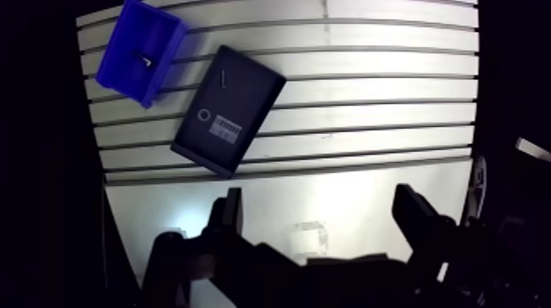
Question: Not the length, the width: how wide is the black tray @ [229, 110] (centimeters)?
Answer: 12.8 cm

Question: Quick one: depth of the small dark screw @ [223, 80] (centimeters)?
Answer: 53.3 cm

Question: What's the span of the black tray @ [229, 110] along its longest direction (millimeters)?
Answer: 210 mm

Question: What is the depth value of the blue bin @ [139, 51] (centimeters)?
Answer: 51.8 cm

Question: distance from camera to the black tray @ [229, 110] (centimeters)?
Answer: 55.4 cm

